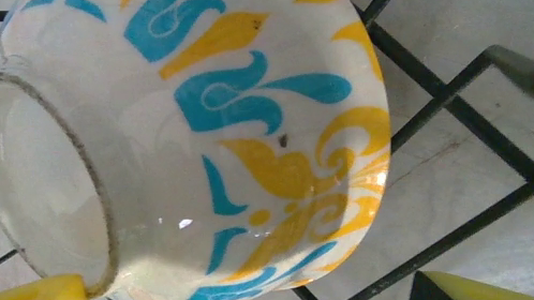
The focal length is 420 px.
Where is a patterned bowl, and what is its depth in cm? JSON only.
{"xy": [178, 120], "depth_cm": 7.4}
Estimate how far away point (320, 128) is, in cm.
8.1
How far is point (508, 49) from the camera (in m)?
0.104
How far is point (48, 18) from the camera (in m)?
0.082
